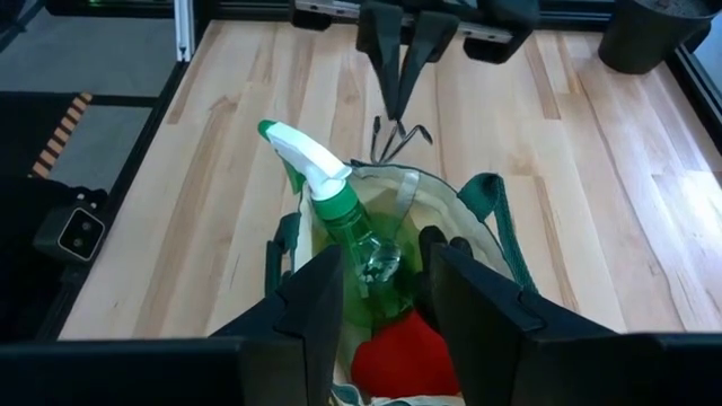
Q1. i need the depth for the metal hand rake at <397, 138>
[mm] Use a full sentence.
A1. The metal hand rake at <397, 138> sits 476 millimetres from the camera.

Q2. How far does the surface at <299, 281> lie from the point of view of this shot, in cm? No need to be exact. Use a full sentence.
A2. The estimated depth of the surface at <299, 281> from the camera is 8 centimetres.

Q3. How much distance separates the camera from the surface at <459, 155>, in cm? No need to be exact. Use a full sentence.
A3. Looking through the camera, the surface at <459, 155> is about 46 centimetres away.

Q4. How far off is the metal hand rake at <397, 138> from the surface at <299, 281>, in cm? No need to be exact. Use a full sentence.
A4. A string stretched from the surface at <299, 281> to the metal hand rake at <397, 138> would measure 41 centimetres.

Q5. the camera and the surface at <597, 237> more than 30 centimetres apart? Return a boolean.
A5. true

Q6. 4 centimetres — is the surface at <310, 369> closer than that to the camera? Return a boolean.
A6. false

